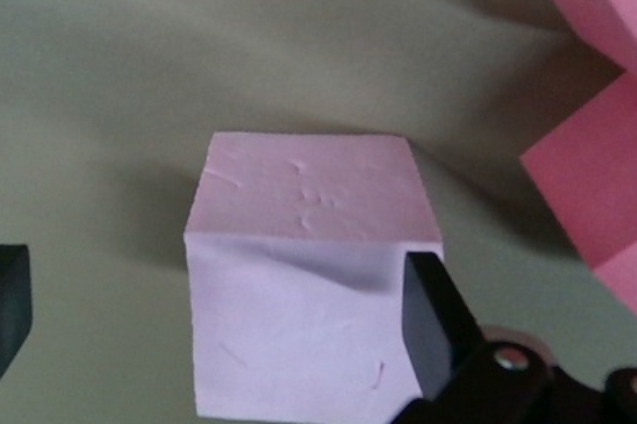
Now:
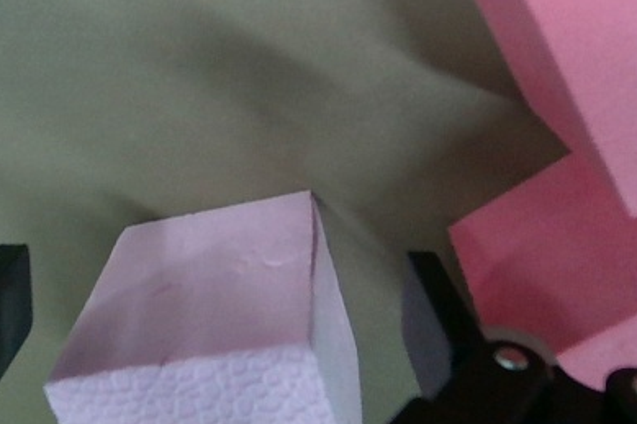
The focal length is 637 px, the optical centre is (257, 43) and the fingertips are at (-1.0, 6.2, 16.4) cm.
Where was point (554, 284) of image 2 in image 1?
[622, 186]
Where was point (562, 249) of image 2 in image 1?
[626, 155]
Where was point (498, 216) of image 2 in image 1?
[565, 138]
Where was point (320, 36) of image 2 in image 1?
[381, 2]
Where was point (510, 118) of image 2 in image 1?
[565, 50]
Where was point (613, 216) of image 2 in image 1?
out of view
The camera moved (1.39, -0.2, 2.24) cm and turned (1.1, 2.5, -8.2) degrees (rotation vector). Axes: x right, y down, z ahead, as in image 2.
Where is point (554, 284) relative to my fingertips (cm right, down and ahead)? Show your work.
Match in image 1: (622, 186)
Lens distortion: small
With the camera's turn undone = (622, 186) rotated by (-1.1, -2.5, 8.2) degrees = (564, 243)
Shift in y = 243 - 284 = -41 px
Pixels from centre = 243 - 43 = 200 px
Depth = (focal length * move down - pixels from centre * move ahead) / shift = (637 * (-0.2) - 200 * 2.24) / (-41) = (-127.4 - 448) / (-41) = -575.4 / (-41) = 14.0 cm
Right of the camera = (x - centre x) * depth / focal length = (554 - 257) * 14.0 / 637 = 6.5 cm
Down from the camera = (y - centre y) * depth / focal length = (284 - 43) * 14.0 / 637 = 5.3 cm
Offset = (right, down, depth) - fingertips = (6.5, 5.3, 14.0) - (-1.0, 6.2, 16.4) = (7.5, -0.9, -2.4) cm
If I closed now, would that point be between the fingertips? no
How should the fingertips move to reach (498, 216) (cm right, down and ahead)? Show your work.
Match in image 1: (565, 138)
Lens distortion: small
With the camera's turn undone = (565, 138) rotated by (-1.1, -2.5, 8.2) degrees = (515, 189)
Shift in y = 189 - 216 = -27 px
Pixels from centre = 189 - 43 = 146 px
Depth = (focal length * move down - pixels from centre * move ahead) / shift = (637 * (-0.2) - 146 * 2.24) / (-27) = (-127.4 - 327.04) / (-27) = -454.44 / (-27) = 16.8 cm
Right of the camera = (x - centre x) * depth / focal length = (498 - 257) * 16.8 / 637 = 6.4 cm
Down from the camera = (y - centre y) * depth / focal length = (216 - 43) * 16.8 / 637 = 4.6 cm
Offset = (right, down, depth) - fingertips = (6.4, 4.6, 16.8) - (-1.0, 6.2, 16.4) = (7.4, -1.6, 0.4) cm
If I closed now, would that point be between the fingertips? no
